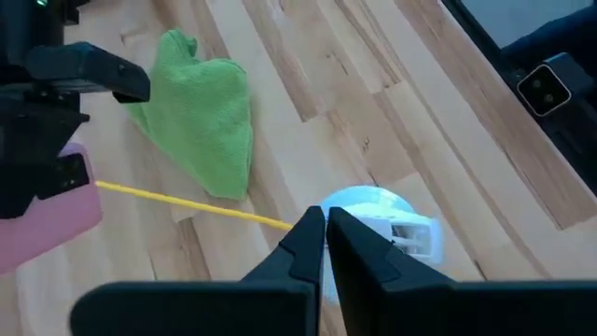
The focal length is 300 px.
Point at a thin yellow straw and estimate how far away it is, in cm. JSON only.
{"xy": [278, 224], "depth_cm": 32.2}
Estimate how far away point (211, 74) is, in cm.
30.8
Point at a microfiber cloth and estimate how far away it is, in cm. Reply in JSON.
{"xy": [193, 118], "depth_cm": 30.6}
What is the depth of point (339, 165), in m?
0.332
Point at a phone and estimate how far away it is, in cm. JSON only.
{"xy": [62, 215], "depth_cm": 22.5}
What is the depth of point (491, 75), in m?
0.339
